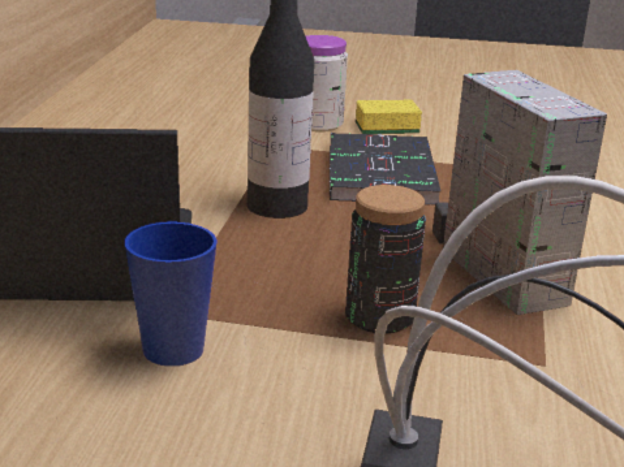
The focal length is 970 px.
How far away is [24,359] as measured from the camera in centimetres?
87.0

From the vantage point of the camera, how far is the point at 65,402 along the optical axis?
2.671ft

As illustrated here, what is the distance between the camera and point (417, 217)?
89.8cm

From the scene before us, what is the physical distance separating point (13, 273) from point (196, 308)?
216 millimetres

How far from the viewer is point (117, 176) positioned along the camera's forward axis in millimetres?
882

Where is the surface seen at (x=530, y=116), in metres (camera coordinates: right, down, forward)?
(0.204, -0.109, 0.924)

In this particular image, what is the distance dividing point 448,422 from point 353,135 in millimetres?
656

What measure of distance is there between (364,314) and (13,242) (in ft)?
1.13

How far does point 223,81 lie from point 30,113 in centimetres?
35.4

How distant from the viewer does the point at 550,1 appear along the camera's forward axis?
2337 millimetres

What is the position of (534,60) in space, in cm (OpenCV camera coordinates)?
(42.4, -33.0, 188.9)

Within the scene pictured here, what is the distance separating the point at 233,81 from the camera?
169.3 cm

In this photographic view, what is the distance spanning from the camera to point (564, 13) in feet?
7.69

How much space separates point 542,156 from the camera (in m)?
0.91
